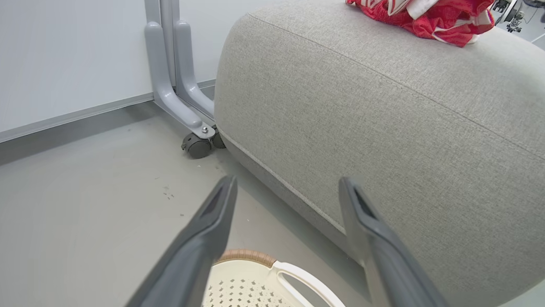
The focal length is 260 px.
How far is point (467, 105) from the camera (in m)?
0.26
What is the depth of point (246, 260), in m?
0.28
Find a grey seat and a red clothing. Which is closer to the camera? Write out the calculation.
Grey seat: pixel (415, 122), depth ~ 27.5 cm
Red clothing: pixel (427, 11), depth ~ 33.4 cm
Compare the depths: 27.5 < 33.4
Closer to the camera: grey seat
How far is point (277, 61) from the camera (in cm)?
36.0
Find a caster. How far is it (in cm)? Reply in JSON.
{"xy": [196, 145], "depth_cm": 57.5}
